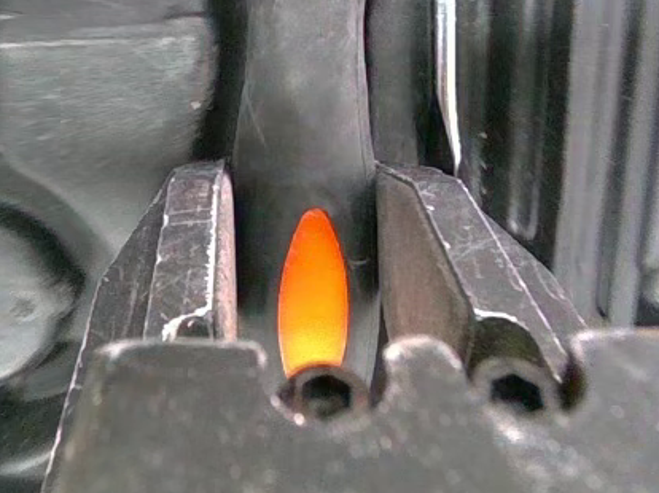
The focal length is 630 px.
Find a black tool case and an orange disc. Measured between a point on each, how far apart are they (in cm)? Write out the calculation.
Black tool case: pixel (0, 27), depth ≈ 9.5 cm
Orange disc: pixel (315, 283), depth ≈ 9.3 cm
Difference in the image plane ≈ 6.2 cm
Depth difference = 9.5 - 9.3 = 0.2 cm
Straight-line distance = sqrt(difference in the image plane^2 + depth difference^2) = sqrt(6.2^2 + 0.2^2) = 6.2 cm
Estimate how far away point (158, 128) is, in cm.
10.0
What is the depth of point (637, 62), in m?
0.10
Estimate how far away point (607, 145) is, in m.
0.10
